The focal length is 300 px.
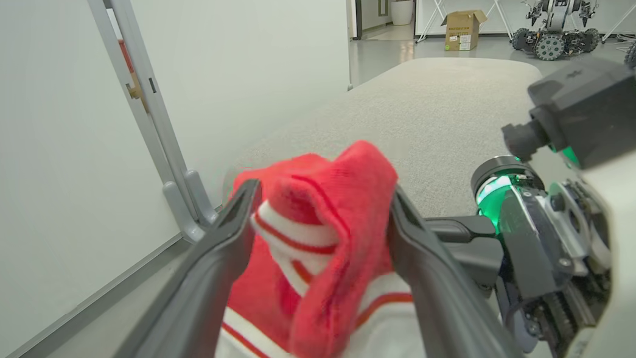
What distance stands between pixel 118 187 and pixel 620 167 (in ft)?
2.688

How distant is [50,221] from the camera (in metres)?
0.583

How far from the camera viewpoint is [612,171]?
3.99 inches

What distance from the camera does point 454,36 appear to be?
2884 millimetres

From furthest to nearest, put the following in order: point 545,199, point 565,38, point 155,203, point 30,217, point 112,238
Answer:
point 565,38, point 155,203, point 112,238, point 30,217, point 545,199

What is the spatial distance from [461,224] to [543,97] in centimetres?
7.1

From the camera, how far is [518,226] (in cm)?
14.0

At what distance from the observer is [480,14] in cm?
277.5

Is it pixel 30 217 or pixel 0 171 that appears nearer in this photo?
pixel 0 171

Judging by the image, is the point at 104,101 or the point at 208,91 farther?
the point at 208,91

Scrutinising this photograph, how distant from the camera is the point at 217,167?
910 millimetres

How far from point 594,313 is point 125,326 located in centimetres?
85.4

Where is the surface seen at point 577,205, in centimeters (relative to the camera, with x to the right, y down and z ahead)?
(10.8, 1.1, 12.4)

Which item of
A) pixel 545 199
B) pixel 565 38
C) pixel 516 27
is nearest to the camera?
pixel 545 199

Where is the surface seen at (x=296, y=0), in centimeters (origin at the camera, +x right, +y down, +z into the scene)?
(-7.4, -62.2, 102.6)

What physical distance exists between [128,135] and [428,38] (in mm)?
3760

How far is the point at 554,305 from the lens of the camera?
0.376ft

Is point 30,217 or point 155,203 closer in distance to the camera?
point 30,217

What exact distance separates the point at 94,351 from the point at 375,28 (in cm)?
476.3

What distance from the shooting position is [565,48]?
7.195 feet

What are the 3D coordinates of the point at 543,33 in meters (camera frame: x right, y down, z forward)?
(1.696, -1.091, 2.200)

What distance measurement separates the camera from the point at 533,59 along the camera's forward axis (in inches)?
91.73

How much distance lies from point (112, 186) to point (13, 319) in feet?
1.066
